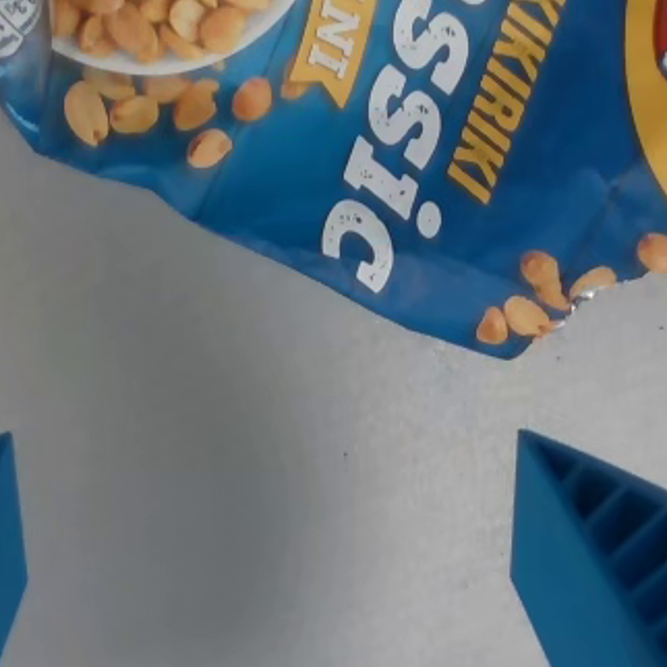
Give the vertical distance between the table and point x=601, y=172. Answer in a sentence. It's 3.1 centimeters up.
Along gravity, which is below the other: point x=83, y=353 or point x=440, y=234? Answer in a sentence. It's point x=83, y=353.
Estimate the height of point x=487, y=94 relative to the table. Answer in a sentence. It's 2.0 centimeters up.
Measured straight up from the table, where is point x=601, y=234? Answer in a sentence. Its height is 3.3 centimeters.
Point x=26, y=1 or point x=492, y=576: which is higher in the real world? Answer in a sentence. It's point x=26, y=1.
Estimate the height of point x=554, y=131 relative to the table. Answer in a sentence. It's 2.6 centimeters up.
